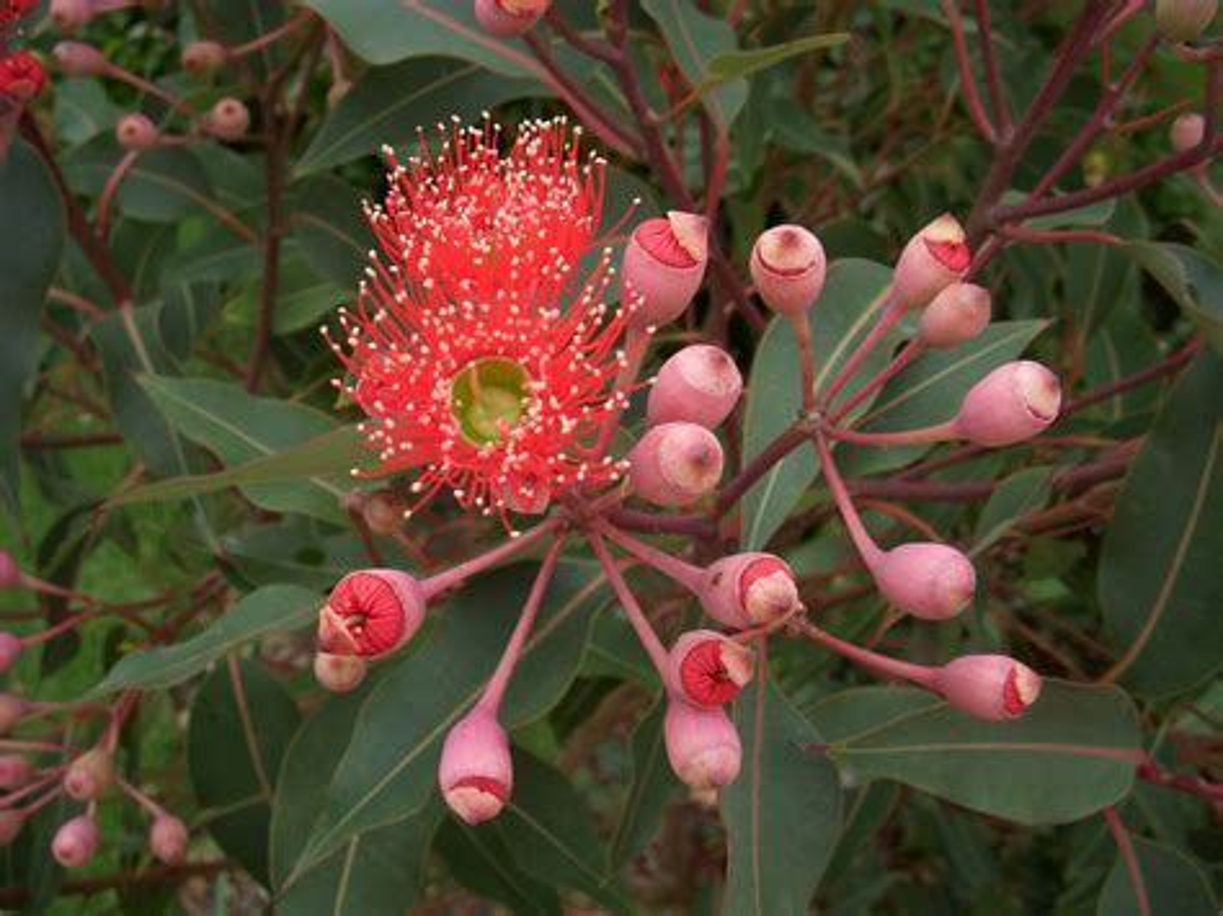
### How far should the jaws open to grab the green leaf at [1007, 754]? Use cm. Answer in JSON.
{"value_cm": 2.8}

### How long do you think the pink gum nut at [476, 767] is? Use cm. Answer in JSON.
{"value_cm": 1.9}

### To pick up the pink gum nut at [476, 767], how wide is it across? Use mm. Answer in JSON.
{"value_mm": 12}

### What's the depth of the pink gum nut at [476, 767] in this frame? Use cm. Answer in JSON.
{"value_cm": 37.6}

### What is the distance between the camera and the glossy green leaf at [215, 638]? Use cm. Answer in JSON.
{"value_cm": 43.9}

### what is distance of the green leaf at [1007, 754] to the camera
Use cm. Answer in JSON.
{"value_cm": 43.0}

